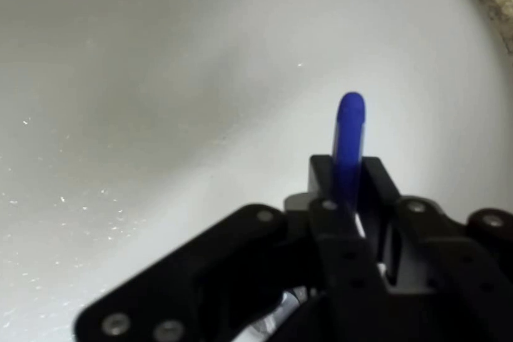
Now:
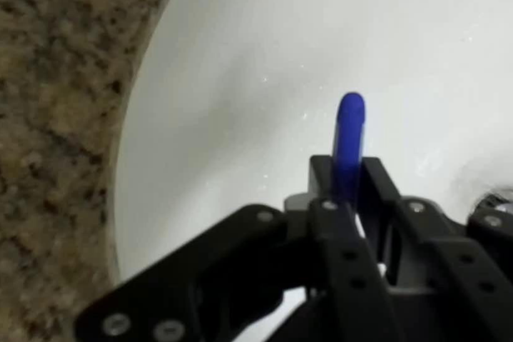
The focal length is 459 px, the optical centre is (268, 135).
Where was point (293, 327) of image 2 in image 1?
on the gripper
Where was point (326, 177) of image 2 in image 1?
on the gripper
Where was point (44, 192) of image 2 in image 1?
out of view
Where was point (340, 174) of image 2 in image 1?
on the gripper
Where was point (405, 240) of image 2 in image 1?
on the gripper
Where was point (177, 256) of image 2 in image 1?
on the gripper
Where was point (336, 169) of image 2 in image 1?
on the gripper
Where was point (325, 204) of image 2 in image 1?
on the gripper
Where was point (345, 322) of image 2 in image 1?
on the gripper
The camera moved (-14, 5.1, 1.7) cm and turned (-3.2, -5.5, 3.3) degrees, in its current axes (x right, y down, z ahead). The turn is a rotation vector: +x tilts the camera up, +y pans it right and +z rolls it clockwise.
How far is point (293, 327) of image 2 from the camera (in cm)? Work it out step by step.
Same point in image 1: it moves with the camera, so can't triangulate
Estimated depth ≈ 8.6 cm
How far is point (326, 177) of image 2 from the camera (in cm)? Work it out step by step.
Same point in image 1: it moves with the camera, so can't triangulate
Estimated depth ≈ 15.1 cm
